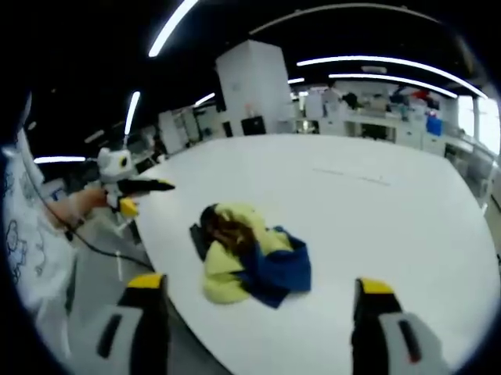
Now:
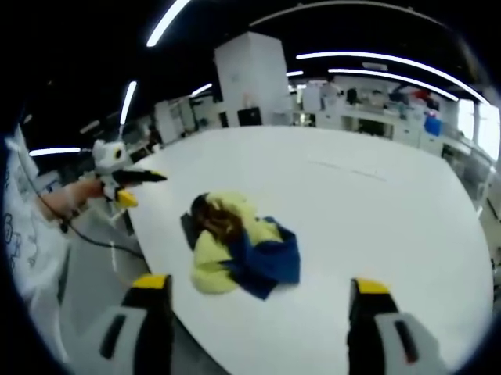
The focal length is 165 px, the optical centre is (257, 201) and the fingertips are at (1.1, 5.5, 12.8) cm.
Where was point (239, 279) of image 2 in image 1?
[251, 289]
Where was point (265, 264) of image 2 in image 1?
[277, 273]
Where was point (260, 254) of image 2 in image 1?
[271, 263]
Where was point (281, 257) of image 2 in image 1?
[292, 266]
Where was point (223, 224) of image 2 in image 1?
[233, 235]
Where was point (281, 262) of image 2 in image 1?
[292, 271]
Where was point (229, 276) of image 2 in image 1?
[241, 286]
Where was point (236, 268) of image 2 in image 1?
[247, 278]
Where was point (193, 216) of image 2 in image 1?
[203, 227]
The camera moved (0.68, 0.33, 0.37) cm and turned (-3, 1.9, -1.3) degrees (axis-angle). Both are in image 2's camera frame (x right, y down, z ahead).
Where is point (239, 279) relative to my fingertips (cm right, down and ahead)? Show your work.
Match in image 1: (251, 289)
Lens distortion: small
Without the rotation = (251, 289) rotated by (3, -1.9, 1.3) degrees = (244, 278)
Shift in x = 244 − 239 = 5 px, too small to triangulate
Estimated depth ≈ 22.8 cm
Right of the camera ≈ -2.7 cm
Down from the camera ≈ 11.8 cm
From the fingertips = (right, down, depth) − fingertips = (-2.7, 11.8, 22.8) − (1.1, 5.5, 12.8) = (-3.8, 6.3, 10.0) cm
If I closed now, would that point be between the fingertips? no
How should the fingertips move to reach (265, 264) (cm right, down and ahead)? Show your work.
Match in image 1: (277, 273)
Lens distortion: small
Without the rotation = (277, 273) rotated by (3, -1.9, 1.3) degrees = (270, 263)
Shift in x = 270 − 265 = 5 px, too small to triangulate
Estimated depth ≈ 22.1 cm
Right of the camera ≈ 1.1 cm
Down from the camera ≈ 8.9 cm
From the fingertips = (right, down, depth) − fingertips = (1.1, 8.9, 22.1) − (1.1, 5.5, 12.8) = (0.0, 3.4, 9.3) cm
If I closed now, would that point be between the fingertips? no
